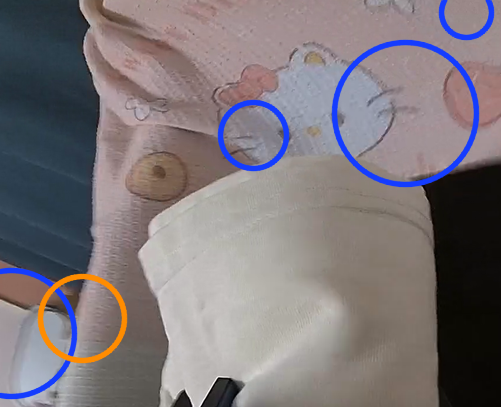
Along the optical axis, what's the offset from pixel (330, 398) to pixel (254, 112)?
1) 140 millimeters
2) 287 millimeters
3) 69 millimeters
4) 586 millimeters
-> 2) 287 millimeters
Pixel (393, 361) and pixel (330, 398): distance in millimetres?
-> 19 millimeters
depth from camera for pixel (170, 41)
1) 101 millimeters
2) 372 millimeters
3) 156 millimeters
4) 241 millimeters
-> 2) 372 millimeters
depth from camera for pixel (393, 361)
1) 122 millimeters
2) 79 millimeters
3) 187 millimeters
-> 2) 79 millimeters
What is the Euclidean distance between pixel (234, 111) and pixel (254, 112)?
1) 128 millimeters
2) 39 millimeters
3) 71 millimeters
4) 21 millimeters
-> 4) 21 millimeters
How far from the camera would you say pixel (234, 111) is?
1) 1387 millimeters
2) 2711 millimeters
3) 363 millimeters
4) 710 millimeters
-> 3) 363 millimeters
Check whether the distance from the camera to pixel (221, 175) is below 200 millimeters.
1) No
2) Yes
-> 1) No
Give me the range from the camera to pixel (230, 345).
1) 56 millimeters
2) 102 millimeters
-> 2) 102 millimeters
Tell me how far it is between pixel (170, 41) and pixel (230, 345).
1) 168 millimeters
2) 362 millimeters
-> 2) 362 millimeters
